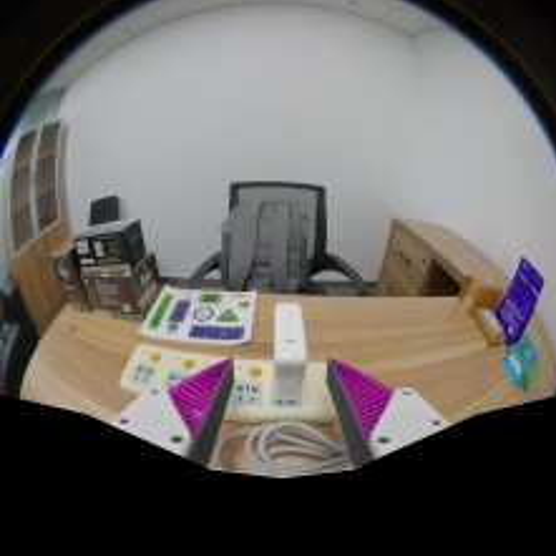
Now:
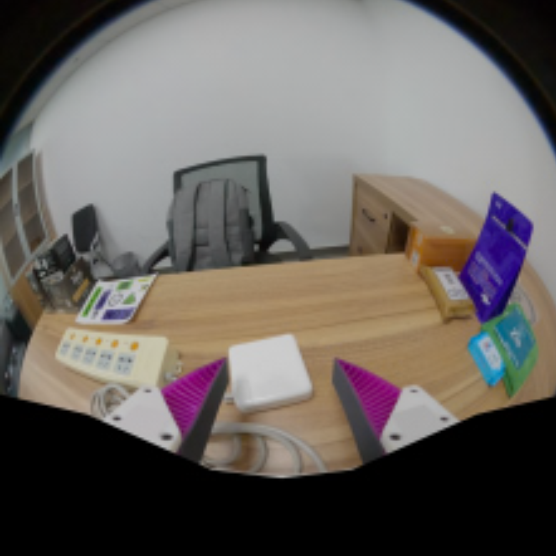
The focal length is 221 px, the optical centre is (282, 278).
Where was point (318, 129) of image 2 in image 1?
[360, 167]
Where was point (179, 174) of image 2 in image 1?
[236, 187]
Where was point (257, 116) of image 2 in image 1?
[307, 144]
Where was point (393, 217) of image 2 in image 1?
[432, 263]
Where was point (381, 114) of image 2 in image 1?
[416, 160]
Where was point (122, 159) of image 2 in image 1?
[159, 156]
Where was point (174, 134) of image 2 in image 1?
[222, 143]
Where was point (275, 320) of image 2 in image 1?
[398, 345]
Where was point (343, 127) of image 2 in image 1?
[382, 168]
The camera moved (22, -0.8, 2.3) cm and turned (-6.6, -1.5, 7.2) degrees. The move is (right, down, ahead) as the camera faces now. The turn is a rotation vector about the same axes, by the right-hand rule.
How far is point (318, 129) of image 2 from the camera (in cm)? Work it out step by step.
Same point in image 1: (360, 167)
Lens distortion: too large to triangulate
Depth ≈ 113.5 cm
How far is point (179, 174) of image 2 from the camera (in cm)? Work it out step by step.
Same point in image 1: (236, 187)
Lens distortion: too large to triangulate
Depth ≈ 79.5 cm
